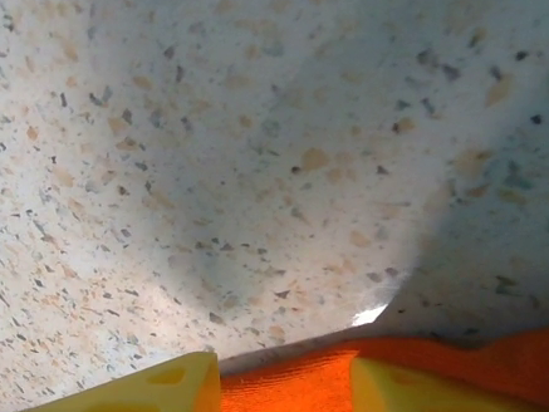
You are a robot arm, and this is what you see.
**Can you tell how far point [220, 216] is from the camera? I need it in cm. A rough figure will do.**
Approximately 9 cm.

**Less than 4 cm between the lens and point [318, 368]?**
No.

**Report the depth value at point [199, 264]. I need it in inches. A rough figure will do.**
Approximately 4 in.

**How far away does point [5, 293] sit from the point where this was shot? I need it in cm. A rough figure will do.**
Approximately 13 cm.

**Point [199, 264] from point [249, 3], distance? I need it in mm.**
Approximately 51 mm.

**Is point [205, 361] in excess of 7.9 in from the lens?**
No.

